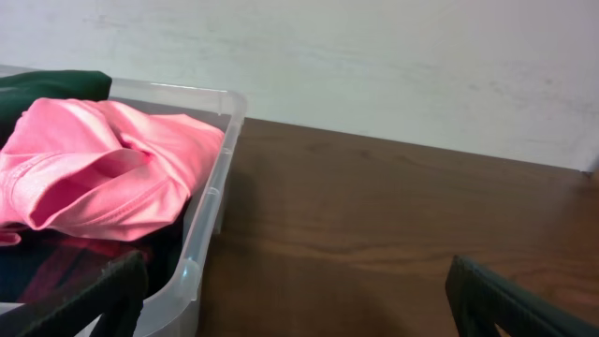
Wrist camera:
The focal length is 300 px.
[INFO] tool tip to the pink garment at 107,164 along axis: 8.5 cm
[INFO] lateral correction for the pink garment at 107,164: left
